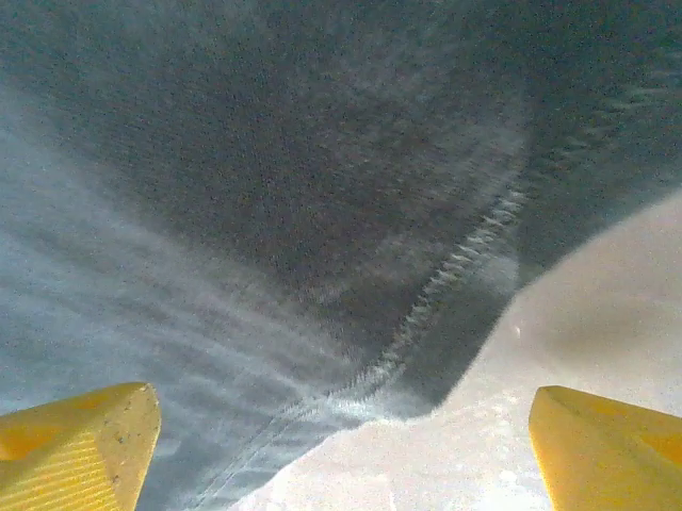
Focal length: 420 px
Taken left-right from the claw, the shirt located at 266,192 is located 1.4 cm to the left.
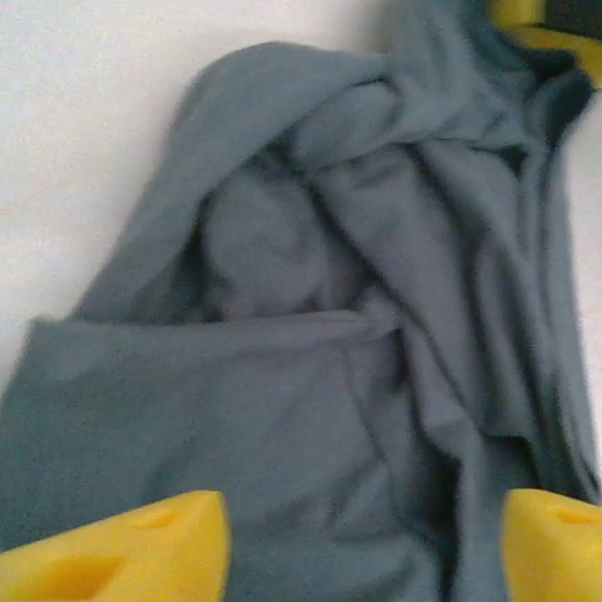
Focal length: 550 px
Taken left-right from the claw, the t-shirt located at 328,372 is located 1.2 cm to the left.
